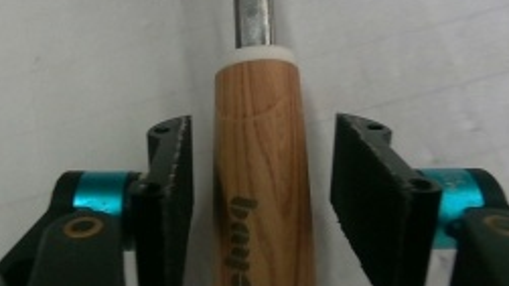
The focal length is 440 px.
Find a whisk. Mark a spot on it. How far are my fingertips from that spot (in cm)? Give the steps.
Where the fingertips would meet: pixel (253, 161), depth ≈ 11.2 cm
Whisk: pixel (264, 248), depth ≈ 9.0 cm
Forward = object depth - fingertip depth = 9.0 - 11.2 = -2.2 cm
Right of the fingertips ≈ 0.1 cm
Down from the fingertips ≈ 1.6 cm
Straight-line distance = √(forward² + right² + down²) = √((-2.2)² + 0.1² + 1.6²) = 2.7 cm
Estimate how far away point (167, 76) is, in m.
0.130
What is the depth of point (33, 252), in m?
0.065
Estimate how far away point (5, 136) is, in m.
0.128
